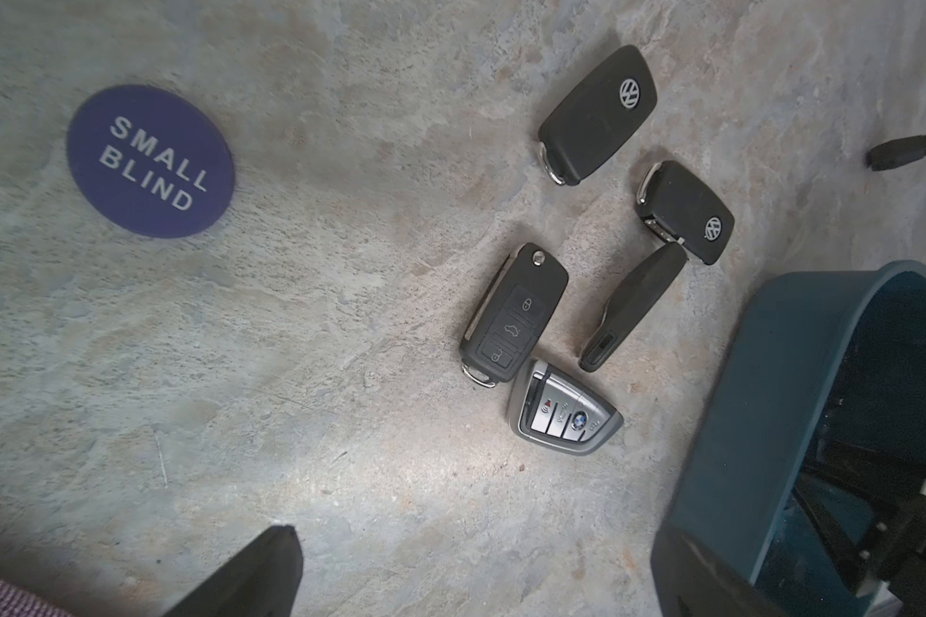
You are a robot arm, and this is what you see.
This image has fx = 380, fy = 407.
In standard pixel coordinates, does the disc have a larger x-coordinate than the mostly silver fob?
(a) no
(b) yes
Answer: a
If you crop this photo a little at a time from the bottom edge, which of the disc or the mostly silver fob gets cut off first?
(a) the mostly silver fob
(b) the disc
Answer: a
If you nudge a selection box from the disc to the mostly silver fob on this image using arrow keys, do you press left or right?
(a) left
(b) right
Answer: b
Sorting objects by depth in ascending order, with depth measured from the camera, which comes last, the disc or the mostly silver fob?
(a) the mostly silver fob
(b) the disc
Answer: a
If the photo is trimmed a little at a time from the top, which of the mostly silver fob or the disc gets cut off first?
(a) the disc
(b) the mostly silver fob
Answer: a
